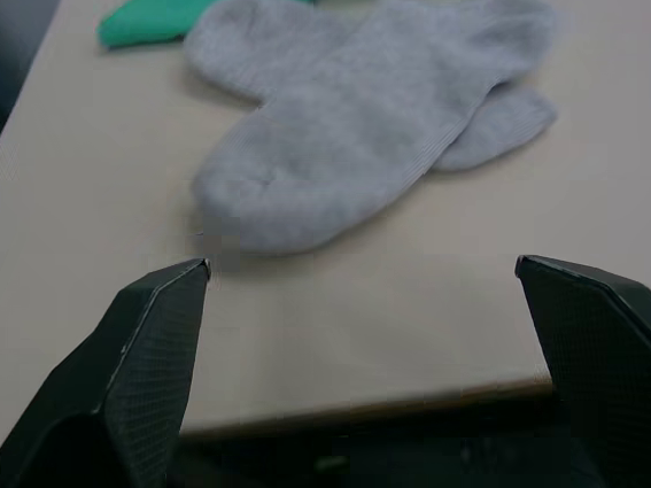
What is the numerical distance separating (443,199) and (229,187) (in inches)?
3.05

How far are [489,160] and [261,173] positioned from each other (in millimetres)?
85

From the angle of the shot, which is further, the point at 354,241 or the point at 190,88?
the point at 190,88

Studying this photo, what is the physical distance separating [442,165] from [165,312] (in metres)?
0.123

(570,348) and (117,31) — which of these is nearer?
(570,348)

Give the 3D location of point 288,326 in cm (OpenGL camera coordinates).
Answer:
(-1.1, -2.5, -14.0)

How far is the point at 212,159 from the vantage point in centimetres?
17.5

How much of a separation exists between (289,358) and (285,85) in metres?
0.128

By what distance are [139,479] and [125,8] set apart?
30.8cm

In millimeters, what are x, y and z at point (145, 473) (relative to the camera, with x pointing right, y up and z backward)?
(-25, -32, -63)

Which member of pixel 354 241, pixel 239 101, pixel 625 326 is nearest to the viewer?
pixel 625 326

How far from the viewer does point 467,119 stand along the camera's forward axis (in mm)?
176

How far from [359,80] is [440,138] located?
0.050m

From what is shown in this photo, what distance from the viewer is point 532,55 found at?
0.196 metres

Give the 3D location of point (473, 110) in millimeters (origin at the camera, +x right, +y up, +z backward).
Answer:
(59, 53, -179)

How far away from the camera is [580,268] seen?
3.39 inches

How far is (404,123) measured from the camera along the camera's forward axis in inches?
6.99

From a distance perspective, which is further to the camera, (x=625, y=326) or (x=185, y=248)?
(x=185, y=248)

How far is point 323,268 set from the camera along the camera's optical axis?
0.490ft

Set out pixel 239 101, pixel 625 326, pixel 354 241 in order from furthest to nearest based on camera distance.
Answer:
pixel 239 101
pixel 354 241
pixel 625 326

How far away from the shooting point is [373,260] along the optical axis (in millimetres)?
149

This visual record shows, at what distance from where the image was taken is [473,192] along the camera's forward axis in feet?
0.531

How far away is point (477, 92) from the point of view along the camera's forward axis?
0.607ft
